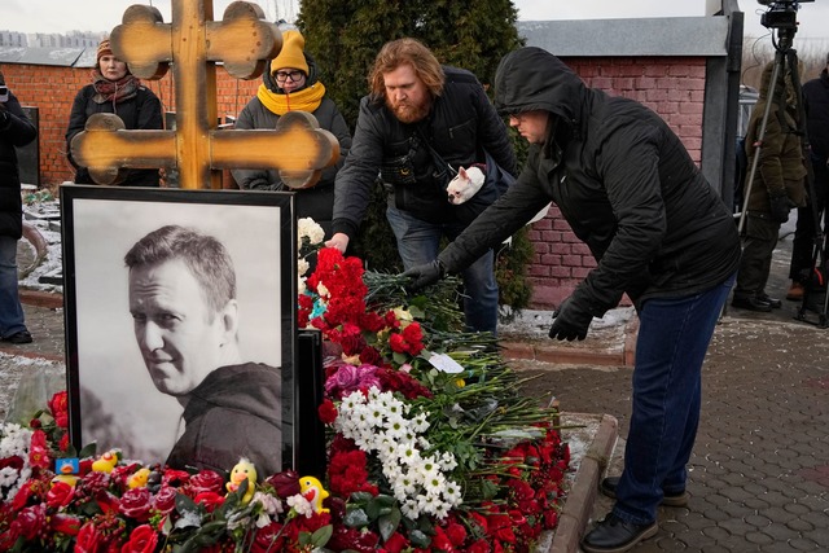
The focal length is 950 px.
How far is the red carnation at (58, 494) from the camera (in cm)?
240.2
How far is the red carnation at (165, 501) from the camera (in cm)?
236.1
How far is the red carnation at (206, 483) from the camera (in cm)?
242.6
